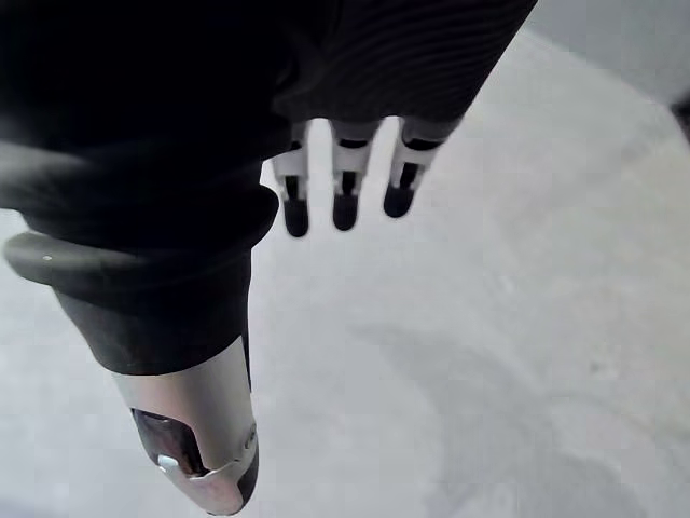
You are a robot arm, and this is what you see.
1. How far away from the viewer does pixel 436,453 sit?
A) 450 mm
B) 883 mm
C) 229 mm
C
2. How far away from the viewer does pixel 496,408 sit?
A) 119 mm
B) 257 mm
B
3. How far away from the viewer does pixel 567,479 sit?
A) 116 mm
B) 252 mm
B
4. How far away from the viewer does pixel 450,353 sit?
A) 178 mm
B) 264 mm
B
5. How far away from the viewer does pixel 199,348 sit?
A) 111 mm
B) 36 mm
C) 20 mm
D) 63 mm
D
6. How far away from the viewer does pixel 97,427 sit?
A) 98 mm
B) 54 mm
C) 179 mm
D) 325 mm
C
